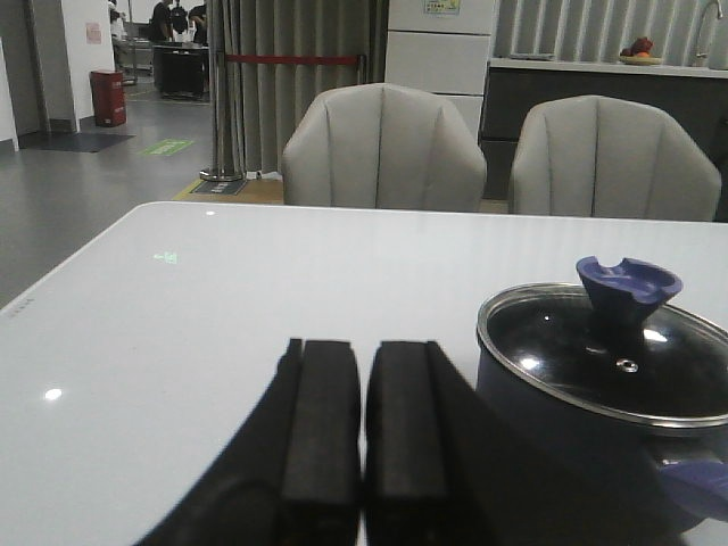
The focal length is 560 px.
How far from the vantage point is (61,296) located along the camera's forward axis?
57.9cm

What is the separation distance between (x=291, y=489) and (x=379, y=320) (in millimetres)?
495

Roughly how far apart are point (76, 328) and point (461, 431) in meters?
0.53

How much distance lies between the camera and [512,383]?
1.082ft

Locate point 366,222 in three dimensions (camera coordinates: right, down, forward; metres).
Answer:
(0.003, -0.039, 0.861)

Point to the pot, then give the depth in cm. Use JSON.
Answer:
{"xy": [590, 420], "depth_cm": 29.7}

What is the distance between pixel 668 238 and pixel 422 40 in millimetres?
2493

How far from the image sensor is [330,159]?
1.35 meters

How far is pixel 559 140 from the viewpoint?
1.34 meters

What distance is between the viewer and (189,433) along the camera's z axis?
0.40 meters

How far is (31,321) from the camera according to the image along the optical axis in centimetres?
52.9

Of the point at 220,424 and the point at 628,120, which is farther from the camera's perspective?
the point at 628,120

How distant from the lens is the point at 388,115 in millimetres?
1382

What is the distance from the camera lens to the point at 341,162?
1.36 meters

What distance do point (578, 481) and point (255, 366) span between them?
426mm

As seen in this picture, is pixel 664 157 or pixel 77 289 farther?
pixel 664 157

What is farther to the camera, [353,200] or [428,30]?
[428,30]

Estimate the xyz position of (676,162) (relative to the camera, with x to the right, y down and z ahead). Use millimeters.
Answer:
(718, -198, 1298)
